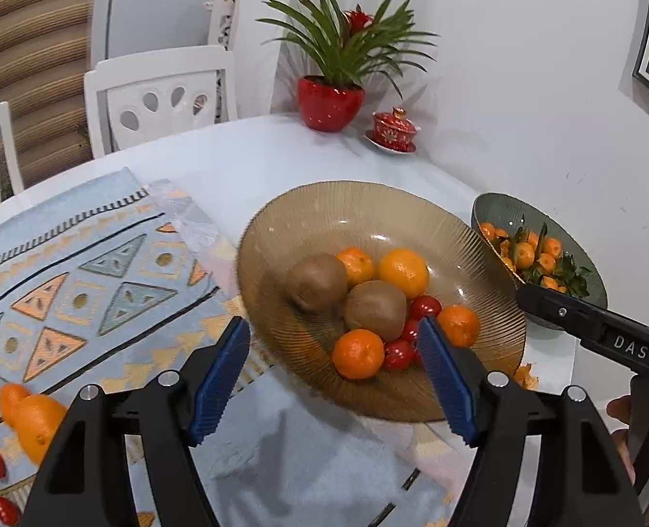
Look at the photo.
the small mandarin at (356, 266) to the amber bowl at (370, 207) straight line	3.5 inches.
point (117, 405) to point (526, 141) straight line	26.5 inches.
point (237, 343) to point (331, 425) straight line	5.4 inches.
